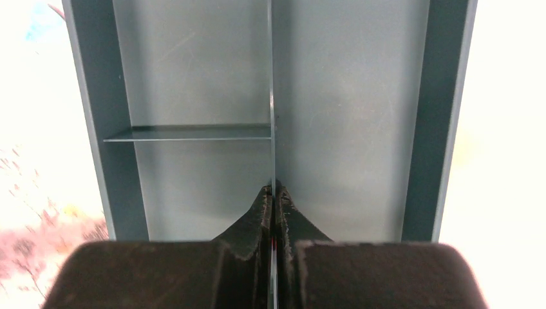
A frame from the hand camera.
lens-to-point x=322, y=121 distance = 14.1 cm
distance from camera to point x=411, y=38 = 13.3 cm
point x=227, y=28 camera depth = 12.8 cm
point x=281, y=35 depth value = 12.9 cm
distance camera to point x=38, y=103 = 26.4 cm
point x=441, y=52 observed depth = 12.7 cm
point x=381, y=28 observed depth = 12.9 cm
